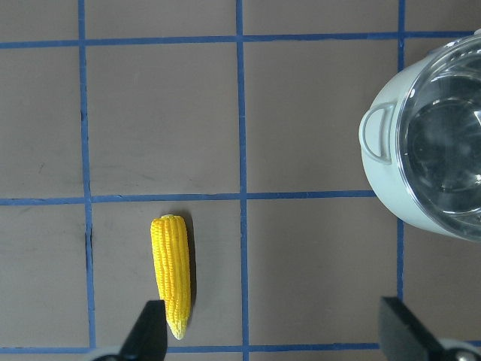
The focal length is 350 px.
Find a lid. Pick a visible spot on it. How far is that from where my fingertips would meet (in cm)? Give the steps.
Where the fingertips would meet: at (269, 306), depth ≈ 16.0 cm
Lid: at (438, 150), depth ≈ 49.5 cm
Ahead = object depth - fingertip depth = 49.5 - 16.0 = 33.5 cm
Right of the fingertips ≈ 26.6 cm
Down from the fingertips ≈ -10.0 cm
Total distance = √(ahead² + right² + down²) = √(33.5² + 26.6² + (-10.0)²) = 43.9 cm
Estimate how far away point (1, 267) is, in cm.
54.2
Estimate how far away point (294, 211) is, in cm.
53.3
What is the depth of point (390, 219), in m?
0.53
